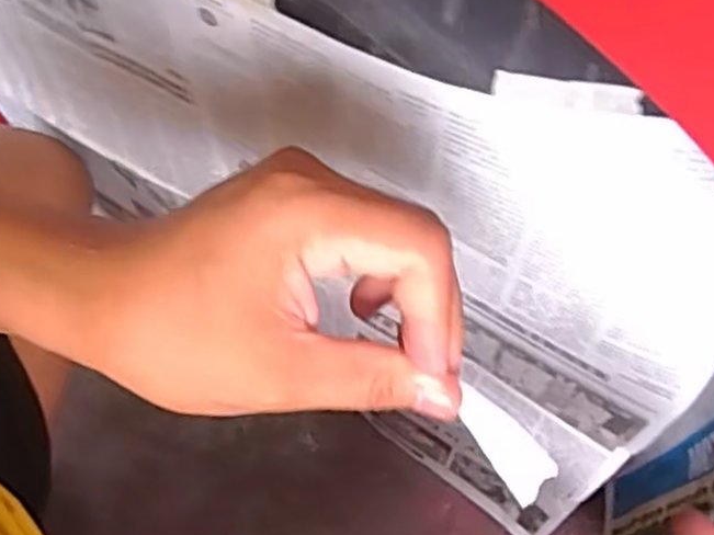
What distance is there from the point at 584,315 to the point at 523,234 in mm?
57

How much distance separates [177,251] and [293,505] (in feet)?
1.92

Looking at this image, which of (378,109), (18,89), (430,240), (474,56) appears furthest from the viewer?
(18,89)

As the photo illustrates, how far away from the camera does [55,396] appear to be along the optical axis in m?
0.57

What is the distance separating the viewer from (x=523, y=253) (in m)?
0.39

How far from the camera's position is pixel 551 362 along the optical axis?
46.3 centimetres

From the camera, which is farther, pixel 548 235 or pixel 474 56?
pixel 548 235

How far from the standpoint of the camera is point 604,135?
34.4cm

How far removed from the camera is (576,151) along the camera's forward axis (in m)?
0.35

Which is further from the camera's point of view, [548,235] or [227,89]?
[227,89]

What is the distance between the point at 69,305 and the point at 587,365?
0.28 meters

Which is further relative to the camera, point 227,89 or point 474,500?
point 474,500

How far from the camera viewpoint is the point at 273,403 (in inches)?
10.08

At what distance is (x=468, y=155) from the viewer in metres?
0.35

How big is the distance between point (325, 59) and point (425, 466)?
0.53 meters

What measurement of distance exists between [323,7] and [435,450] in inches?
19.34

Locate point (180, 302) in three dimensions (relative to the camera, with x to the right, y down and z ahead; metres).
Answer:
(-0.054, 0.011, 0.248)

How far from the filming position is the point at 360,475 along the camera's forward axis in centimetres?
79.3

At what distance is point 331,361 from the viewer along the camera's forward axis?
25.9 centimetres

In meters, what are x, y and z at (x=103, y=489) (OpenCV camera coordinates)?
(-0.245, 0.215, 0.778)

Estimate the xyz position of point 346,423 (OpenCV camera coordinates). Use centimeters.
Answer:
(-1.1, 15.5, 80.5)

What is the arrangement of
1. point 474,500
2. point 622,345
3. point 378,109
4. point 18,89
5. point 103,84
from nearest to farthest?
point 378,109 → point 622,345 → point 103,84 → point 18,89 → point 474,500

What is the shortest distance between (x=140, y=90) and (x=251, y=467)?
16.45 inches
